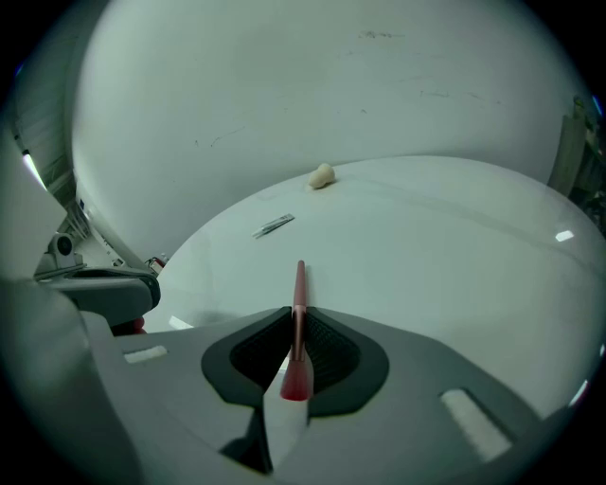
Estimate the real-world distance between the spot at column 345, row 240 and the spot at column 292, row 113. I need it in centimeters. Return JSON.
Answer: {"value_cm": 34.1}
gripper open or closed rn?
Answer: It's mostly closed, with the finger tips nearly together around a thin object.
How far does the spot at pixel column 274, row 224 sit from the spot at column 198, row 146? I need it in centimeters. Return JSON.
Answer: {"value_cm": 44.4}
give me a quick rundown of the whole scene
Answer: A fisheye wrist view looks over a glossy white table with a rounded edge, with a plain pale surface behind it. Toward the far side of the table are a small flat silvery-grey item and a small cream-coloured lump. The gripper is in the foreground with a slim reddish object between its dark fingers, and there's some dim clutter at the left and right edges.
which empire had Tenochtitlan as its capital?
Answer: Tenochtitlan was the capital of the Aztec Empire.
How far does the spot at column 292, row 113 lie from the point of view of this shot? I need it in centimeters. Return JSON.
Answer: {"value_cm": 28.2}
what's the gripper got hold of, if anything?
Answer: It's holding a slim pinkish-red brush-like object between its fingers.
Next, the distance between the spot at column 322, row 196 and the spot at column 380, row 306. I need it in centimeters. Return JSON.
Answer: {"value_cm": 19.9}
